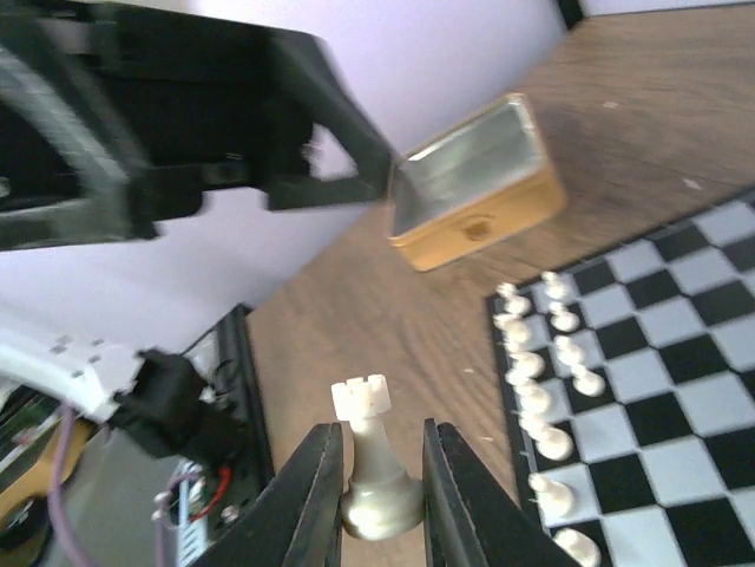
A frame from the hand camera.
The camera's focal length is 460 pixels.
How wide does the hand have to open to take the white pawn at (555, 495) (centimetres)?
2.4 centimetres

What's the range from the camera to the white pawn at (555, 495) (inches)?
10.7 inches

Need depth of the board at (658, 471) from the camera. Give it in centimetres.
25.5 centimetres

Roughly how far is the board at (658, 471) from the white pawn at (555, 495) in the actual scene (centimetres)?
5.8 centimetres

